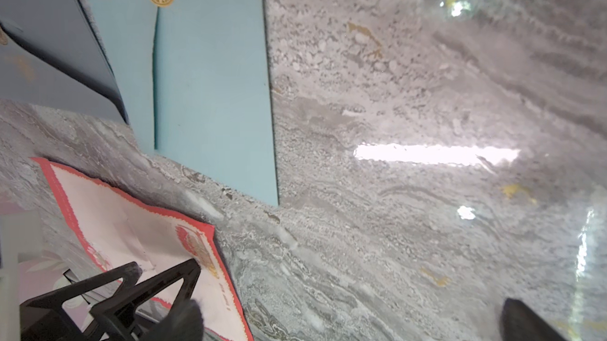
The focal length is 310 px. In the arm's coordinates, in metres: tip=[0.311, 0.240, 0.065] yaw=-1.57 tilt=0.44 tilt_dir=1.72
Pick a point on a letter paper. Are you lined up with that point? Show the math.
Letter paper: at (130, 223)
Where the gripper would land: (402, 203)
Gap right in the picture ≈ -0.257 m
Gap up in the picture ≈ -0.119 m
Picture right, in the arm's axes = (cos(yaw), sin(yaw)) = (cos(-1.57), sin(-1.57)) = (0.001, -1.000)
Picture up, in the arm's axes = (-sin(yaw), cos(yaw)) = (1.000, 0.001)
Move = gap right × picture right + gap up × picture up = -0.257 × (0.001, -1.000) + (-0.119) × (1.000, 0.001) = (-0.119, 0.257) m
Target = tip + move = (0.311, 0.240) + (-0.119, 0.257) = (0.192, 0.497) m
Distance to move = √((-0.119)² + 0.257²) = 0.283 m
Lined up (within 0.02 m)? 0.283 ≥ 0.02, so no
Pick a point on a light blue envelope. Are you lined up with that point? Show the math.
Light blue envelope: at (207, 73)
Where the gripper would land: (402, 203)
Gap right in the picture ≈ -0.102 m
Gap up in the picture ≈ 0.043 m
Picture right, in the arm's axes = (cos(yaw), sin(yaw)) = (cos(-1.57), sin(-1.57)) = (0.001, -1.000)
Picture up, in the arm's axes = (-sin(yaw), cos(yaw)) = (1.000, 0.001)
Move = gap right × picture right + gap up × picture up = -0.102 × (0.001, -1.000) + 0.043 × (1.000, 0.001) = (0.043, 0.102) m
Target = tip + move = (0.311, 0.240) + (0.043, 0.102) = (0.354, 0.342) m
Distance to move = √(0.043² + 0.102²) = 0.111 m
Lined up (within 0.02 m)? 0.111 ≥ 0.02, so no
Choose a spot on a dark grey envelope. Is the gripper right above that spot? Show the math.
Dark grey envelope: at (16, 14)
Where the gripper would land: (402, 203)
Gap right in the picture ≈ -0.260 m
Gap up in the picture ≈ 0.058 m
Picture right, in the arm's axes = (cos(yaw), sin(yaw)) = (cos(-1.57), sin(-1.57)) = (0.001, -1.000)
Picture up, in the arm's axes = (-sin(yaw), cos(yaw)) = (1.000, 0.001)
Move = gap right × picture right + gap up × picture up = -0.260 × (0.001, -1.000) + 0.058 × (1.000, 0.001) = (0.058, 0.260) m
Target = tip + move = (0.311, 0.240) + (0.058, 0.260) = (0.369, 0.500) m
Distance to move = √(0.058² + 0.260²) = 0.266 m
Lined up (within 0.02 m)? 0.266 ≥ 0.02, so no
